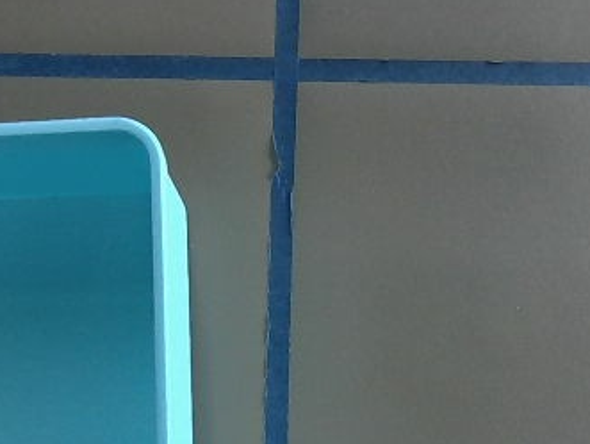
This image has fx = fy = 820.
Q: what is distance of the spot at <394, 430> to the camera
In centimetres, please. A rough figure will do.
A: about 35 centimetres
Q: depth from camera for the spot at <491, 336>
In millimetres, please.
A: about 352 millimetres
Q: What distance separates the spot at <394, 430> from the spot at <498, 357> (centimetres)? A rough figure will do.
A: about 5 centimetres
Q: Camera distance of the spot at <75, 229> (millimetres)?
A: about 358 millimetres
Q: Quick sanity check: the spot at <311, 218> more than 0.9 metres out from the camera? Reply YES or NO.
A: NO
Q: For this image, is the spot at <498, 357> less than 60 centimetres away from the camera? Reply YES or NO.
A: YES
